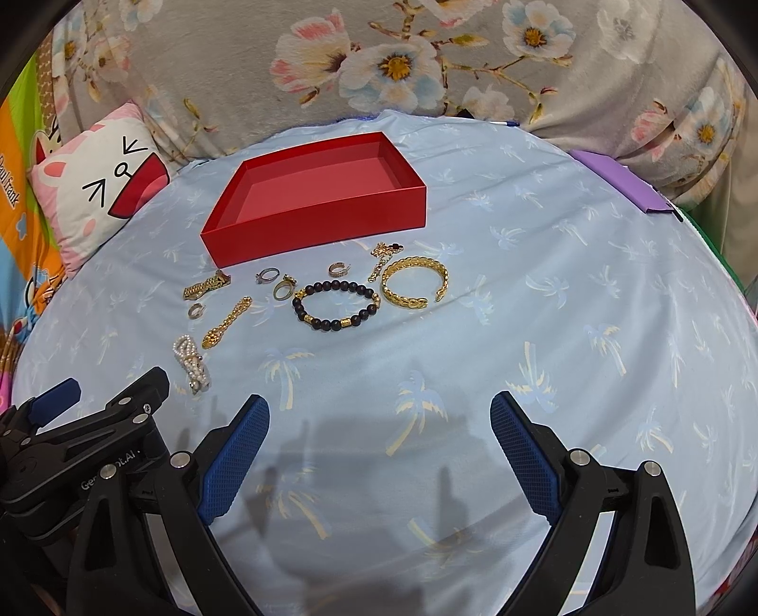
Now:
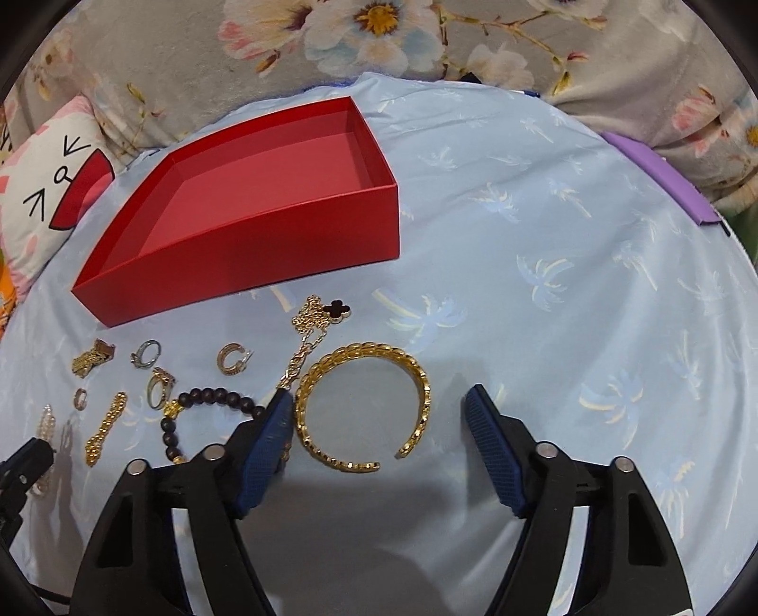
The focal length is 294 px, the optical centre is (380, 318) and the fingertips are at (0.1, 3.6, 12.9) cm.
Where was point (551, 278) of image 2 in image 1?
[510, 236]
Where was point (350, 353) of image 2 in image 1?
[406, 263]
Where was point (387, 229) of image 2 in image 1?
[419, 211]
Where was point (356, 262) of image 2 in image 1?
[398, 228]
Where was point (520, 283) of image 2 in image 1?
[492, 238]
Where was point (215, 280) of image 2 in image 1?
[304, 237]
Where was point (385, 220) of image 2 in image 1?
[418, 204]
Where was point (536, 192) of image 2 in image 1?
[506, 194]
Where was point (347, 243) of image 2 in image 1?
[393, 218]
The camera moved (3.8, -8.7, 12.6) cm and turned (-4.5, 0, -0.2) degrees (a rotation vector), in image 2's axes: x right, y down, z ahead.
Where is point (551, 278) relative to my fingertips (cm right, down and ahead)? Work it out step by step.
In image 1: (510, 236)
Lens distortion: too large to triangulate
Depth ≈ 15.6 cm
Right of the camera ≈ 10.3 cm
Down from the camera ≈ -2.4 cm
From the fingertips = (right, down, depth) - fingertips = (10.3, -2.4, 15.6) - (0.1, 3.6, 12.9) = (10.2, -6.0, 2.7) cm
Between the fingers? no
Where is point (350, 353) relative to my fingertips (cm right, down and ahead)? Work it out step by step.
In image 1: (406, 263)
Lens distortion: small
With the camera's turn undone = (406, 263) rotated by (4.5, 0, 0.2) degrees = (407, 239)
Disparity in y = 239 - 353 = -114 px
Pixels from centre = 239 - 318 = -79 px
Depth = (focal length × move down - pixels from centre × move ahead) / disparity = (294 × (-8.7) - (-79) × 12.6) / (-114) = (-2557.8 - (-995.4)) / (-114) = -1562.4 / (-114) = 13.7 cm
Right of the camera = (x - centre x) × depth / focal length = (350 - 380) × 13.7 / 294 = -1.4 cm
Down from the camera = (y - centre y) × depth / focal length = (353 - 318) × 13.7 / 294 = 1.6 cm
From the fingertips = (right, down, depth) - fingertips = (-1.4, 1.6, 13.7) - (0.1, 3.6, 12.9) = (-1.5, -2.0, 0.8) cm
Between the fingers? maybe
